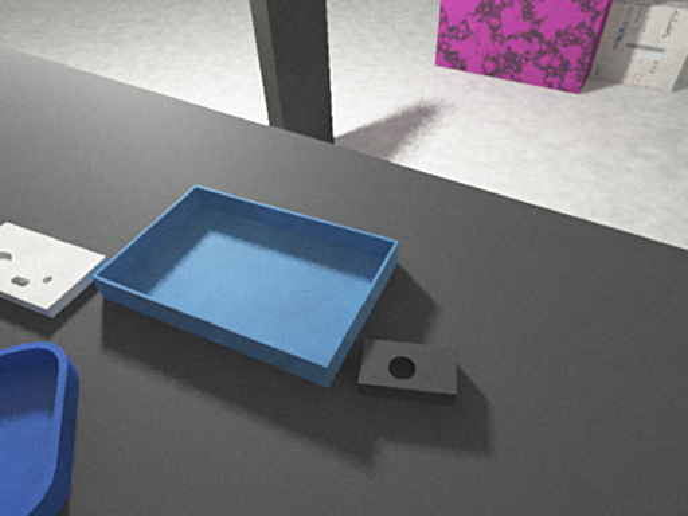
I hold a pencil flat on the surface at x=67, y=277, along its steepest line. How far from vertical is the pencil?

Roughly 90 degrees

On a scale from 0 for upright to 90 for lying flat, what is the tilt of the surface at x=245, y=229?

Roughly 90 degrees

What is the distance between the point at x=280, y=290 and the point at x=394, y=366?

Roughly 129 mm

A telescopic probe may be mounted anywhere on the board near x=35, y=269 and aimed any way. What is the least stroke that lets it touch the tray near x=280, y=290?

Roughly 24 mm

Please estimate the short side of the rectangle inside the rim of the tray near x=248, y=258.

Roughly 144 mm

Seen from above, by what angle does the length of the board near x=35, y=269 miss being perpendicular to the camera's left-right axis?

Roughly 64 degrees

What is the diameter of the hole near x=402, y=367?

Roughly 21 mm

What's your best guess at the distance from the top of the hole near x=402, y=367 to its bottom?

Roughly 12 mm

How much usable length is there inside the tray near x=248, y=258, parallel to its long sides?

Roughly 228 mm

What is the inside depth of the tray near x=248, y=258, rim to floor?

Roughly 25 mm

